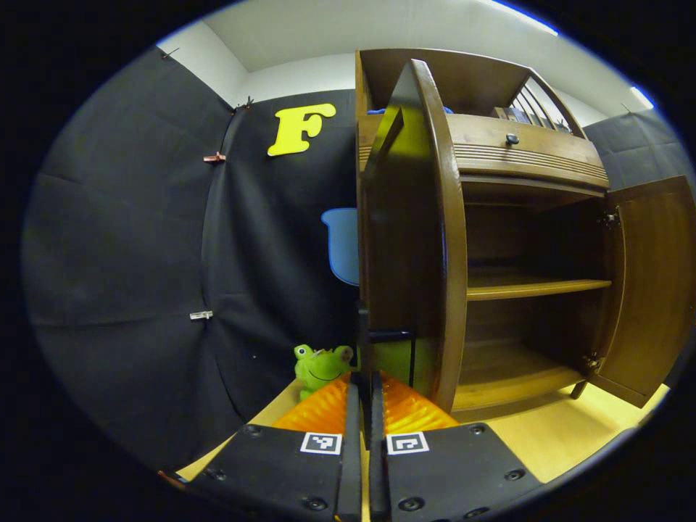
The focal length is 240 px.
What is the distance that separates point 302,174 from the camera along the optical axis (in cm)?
85.4

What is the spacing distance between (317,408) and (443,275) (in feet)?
0.311

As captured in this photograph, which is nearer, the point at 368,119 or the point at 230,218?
the point at 368,119

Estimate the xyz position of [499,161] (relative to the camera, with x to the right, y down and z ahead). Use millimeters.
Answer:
(268, -207, 317)

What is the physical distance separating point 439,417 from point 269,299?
88.8 cm

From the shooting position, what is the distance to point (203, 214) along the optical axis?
2.587ft

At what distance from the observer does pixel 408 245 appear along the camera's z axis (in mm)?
160

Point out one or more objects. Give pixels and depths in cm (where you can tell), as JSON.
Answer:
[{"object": "dark handle", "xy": [390, 336], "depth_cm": 13.2}, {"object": "green frog toy", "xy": [320, 365], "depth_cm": 48.8}, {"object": "pale wood floor", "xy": [553, 435]}]

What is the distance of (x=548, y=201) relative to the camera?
17.30 inches

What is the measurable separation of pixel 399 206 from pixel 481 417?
0.545m

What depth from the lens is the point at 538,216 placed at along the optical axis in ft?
1.967

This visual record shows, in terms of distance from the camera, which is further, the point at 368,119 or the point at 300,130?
the point at 300,130

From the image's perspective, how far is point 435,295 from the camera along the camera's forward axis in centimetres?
11.8

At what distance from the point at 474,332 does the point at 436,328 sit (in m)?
0.748

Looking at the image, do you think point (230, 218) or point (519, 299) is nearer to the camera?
point (519, 299)

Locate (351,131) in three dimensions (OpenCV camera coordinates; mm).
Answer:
(4, -624, 846)

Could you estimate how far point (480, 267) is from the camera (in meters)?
0.690

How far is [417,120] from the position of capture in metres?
0.124
